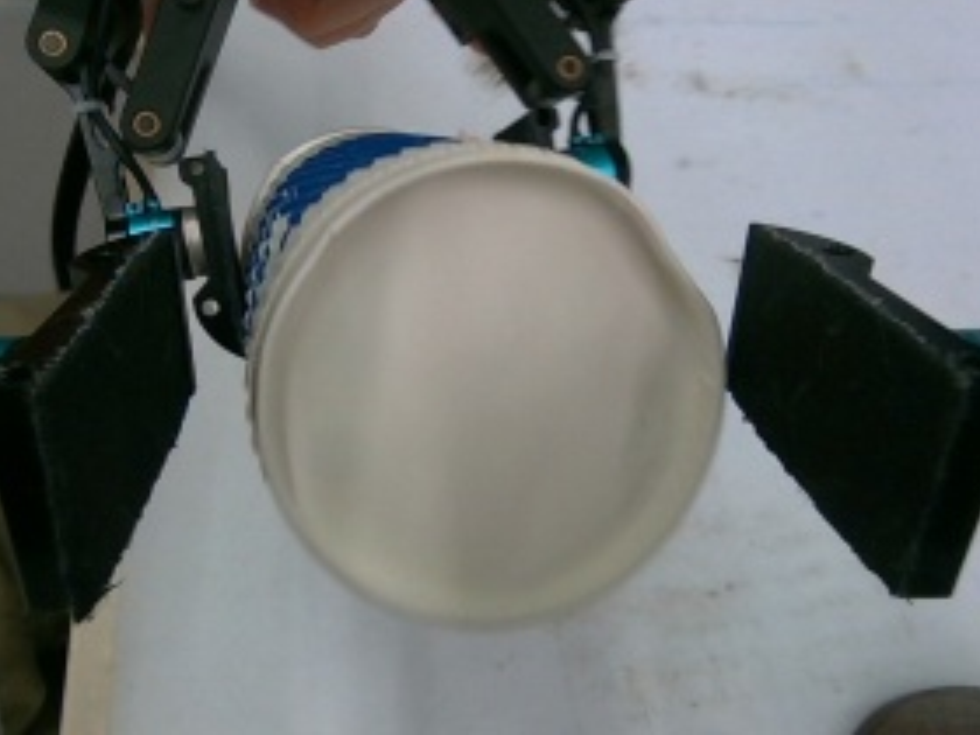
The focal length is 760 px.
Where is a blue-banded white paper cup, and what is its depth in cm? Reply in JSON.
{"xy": [484, 344], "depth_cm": 9.7}
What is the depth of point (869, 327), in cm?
8.0
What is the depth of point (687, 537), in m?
0.27
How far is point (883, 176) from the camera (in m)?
0.38
